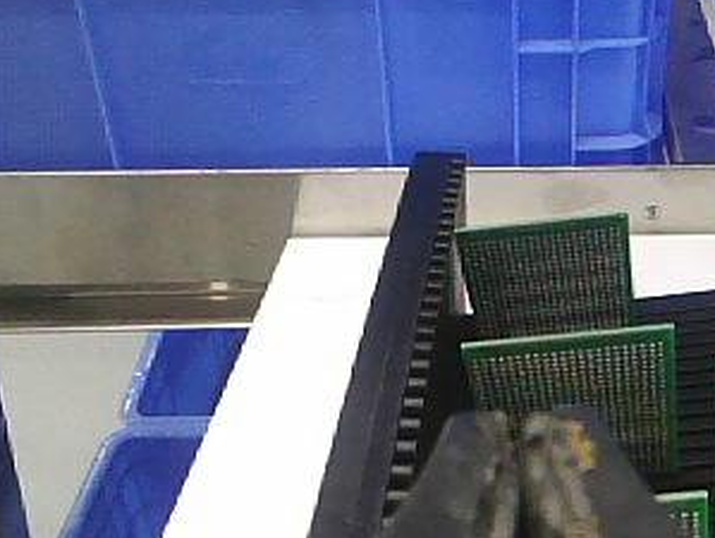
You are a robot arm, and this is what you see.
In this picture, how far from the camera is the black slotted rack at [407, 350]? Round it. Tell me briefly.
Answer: The black slotted rack at [407, 350] appears at a camera distance of 33cm.
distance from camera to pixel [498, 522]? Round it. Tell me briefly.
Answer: The estimated depth of pixel [498, 522] from the camera is 11cm.
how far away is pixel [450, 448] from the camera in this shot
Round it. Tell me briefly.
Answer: The range from the camera to pixel [450, 448] is 12cm.
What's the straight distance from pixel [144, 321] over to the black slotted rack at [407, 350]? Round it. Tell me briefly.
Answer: Straight-line distance, pixel [144, 321] to the black slotted rack at [407, 350]: 35cm.
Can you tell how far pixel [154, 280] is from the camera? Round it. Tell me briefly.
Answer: The z-distance from the camera to pixel [154, 280] is 64cm.
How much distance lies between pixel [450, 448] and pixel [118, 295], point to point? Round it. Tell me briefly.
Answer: The real-world distance between pixel [450, 448] and pixel [118, 295] is approximately 57cm.
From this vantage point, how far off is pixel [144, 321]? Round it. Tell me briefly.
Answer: The range from the camera to pixel [144, 321] is 66cm.
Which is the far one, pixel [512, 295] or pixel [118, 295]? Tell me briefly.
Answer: Of pixel [512, 295] and pixel [118, 295], the more remote from the camera is pixel [118, 295].
